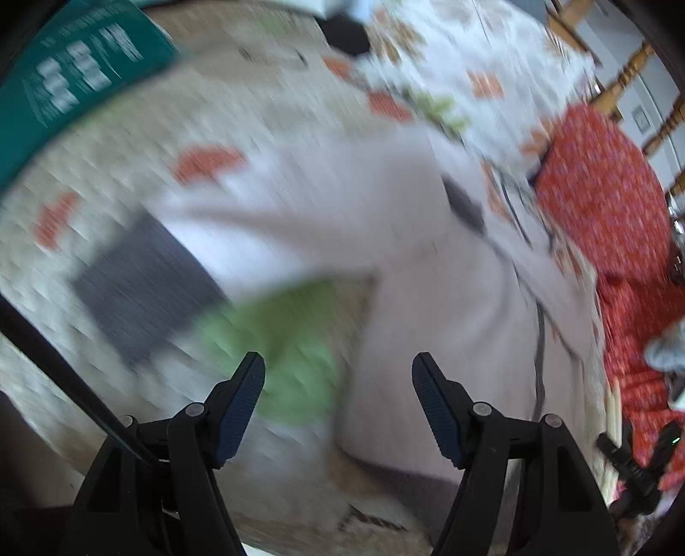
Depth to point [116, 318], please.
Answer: 9.8 centimetres.
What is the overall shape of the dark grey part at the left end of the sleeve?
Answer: Roughly rectangular
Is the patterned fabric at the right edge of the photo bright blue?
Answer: No, it's red.
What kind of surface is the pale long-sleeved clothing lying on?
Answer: A patterned bedspread or cloth
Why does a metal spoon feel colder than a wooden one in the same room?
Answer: Metal conducts heat away from your hand faster than wood does.
